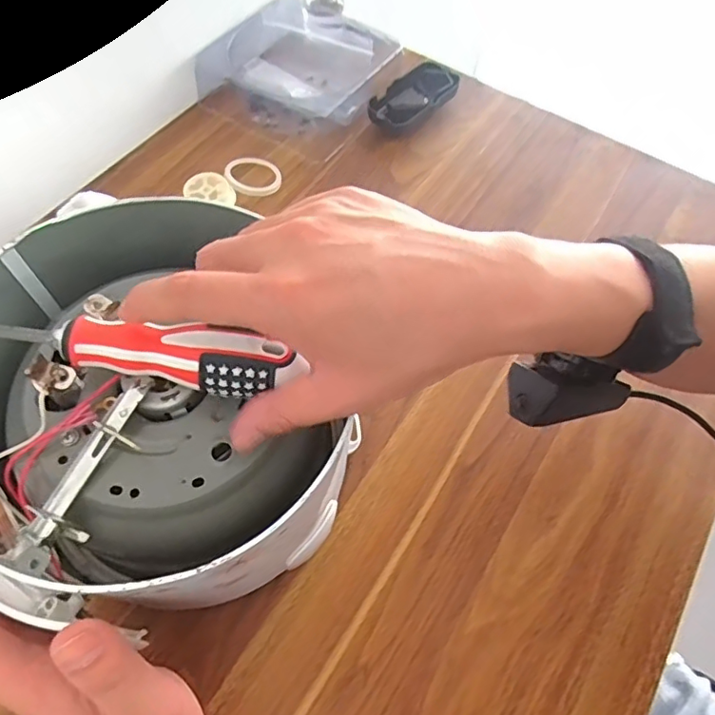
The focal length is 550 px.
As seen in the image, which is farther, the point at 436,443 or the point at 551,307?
the point at 436,443

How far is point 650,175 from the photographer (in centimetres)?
57.9

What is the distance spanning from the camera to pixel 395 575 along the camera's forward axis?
0.37m

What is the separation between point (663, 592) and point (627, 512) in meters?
0.06

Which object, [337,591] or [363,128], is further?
[363,128]

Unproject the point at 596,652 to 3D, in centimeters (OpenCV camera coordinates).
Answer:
(15.2, 18.7, 34.8)

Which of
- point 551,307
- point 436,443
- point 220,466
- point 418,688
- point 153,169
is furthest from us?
point 153,169

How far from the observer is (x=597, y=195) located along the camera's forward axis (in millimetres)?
576

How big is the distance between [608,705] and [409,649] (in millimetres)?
124

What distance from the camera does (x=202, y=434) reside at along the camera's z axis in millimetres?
276

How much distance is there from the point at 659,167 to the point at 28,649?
66.8 cm

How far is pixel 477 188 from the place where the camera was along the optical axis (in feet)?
1.86

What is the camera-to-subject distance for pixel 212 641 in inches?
13.34

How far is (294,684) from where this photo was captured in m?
0.33

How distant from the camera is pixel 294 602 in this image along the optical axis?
35.6 cm

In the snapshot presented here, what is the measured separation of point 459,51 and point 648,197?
110.9 cm

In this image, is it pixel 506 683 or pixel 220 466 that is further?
pixel 506 683

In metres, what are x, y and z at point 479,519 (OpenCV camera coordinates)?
(0.086, 0.115, 0.387)

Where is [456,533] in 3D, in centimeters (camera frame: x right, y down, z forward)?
(6.9, 12.3, 38.3)

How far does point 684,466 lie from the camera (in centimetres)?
41.7

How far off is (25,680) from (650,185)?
0.65m

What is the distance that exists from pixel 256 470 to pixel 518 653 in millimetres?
213

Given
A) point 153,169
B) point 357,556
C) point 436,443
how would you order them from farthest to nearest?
point 153,169
point 436,443
point 357,556
